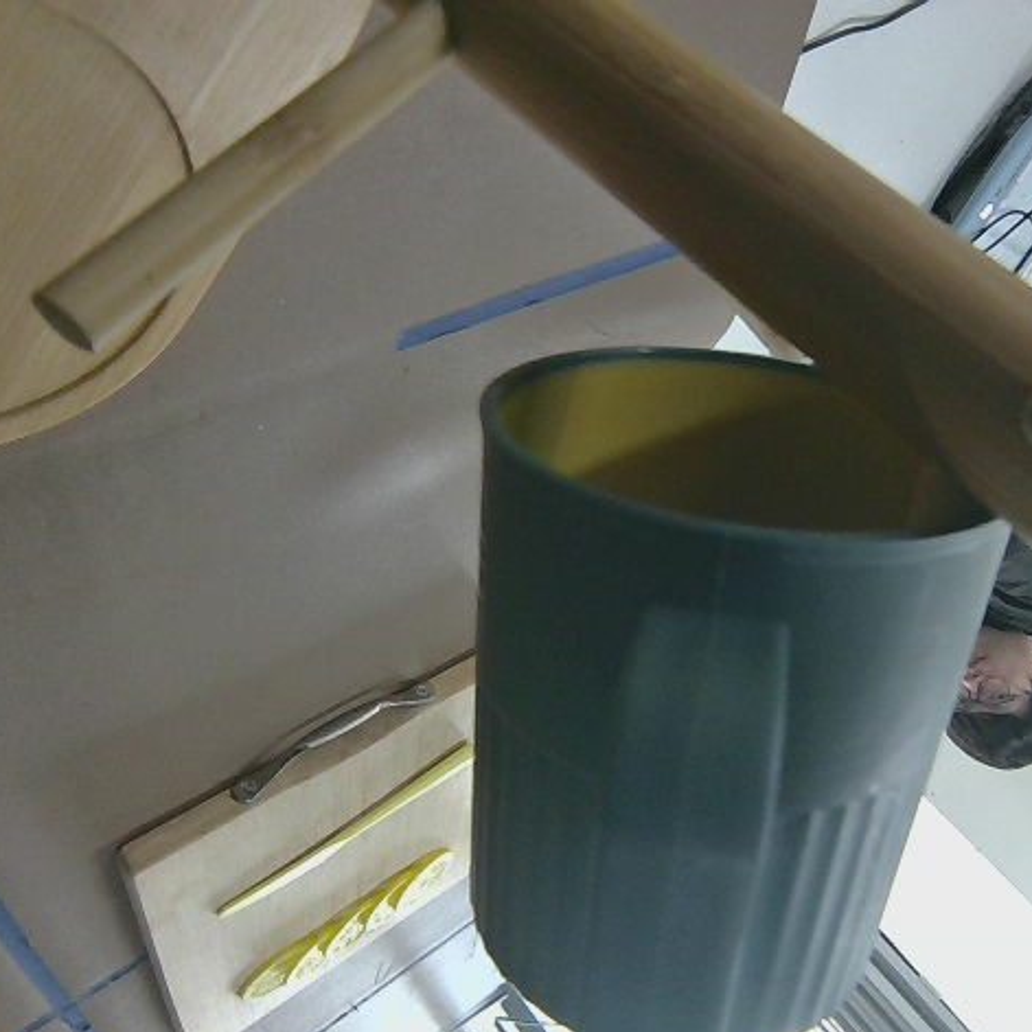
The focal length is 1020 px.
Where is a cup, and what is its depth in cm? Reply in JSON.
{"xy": [726, 634], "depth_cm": 12.3}
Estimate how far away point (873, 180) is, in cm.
13.4
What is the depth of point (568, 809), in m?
0.142
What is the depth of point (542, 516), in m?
0.128
